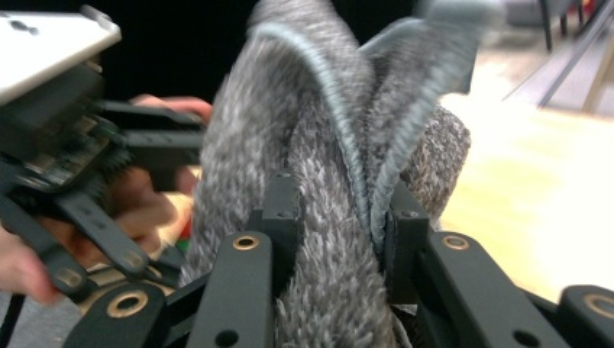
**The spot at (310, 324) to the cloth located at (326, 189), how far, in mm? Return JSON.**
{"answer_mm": 33}

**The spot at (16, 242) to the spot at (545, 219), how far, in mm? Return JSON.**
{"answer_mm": 379}

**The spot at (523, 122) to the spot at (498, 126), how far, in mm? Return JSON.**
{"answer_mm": 37}

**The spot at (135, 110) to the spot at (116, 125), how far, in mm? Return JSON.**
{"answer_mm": 13}

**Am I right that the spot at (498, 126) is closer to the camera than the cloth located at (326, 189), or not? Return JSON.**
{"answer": false}

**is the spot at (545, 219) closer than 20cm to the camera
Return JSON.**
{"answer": false}

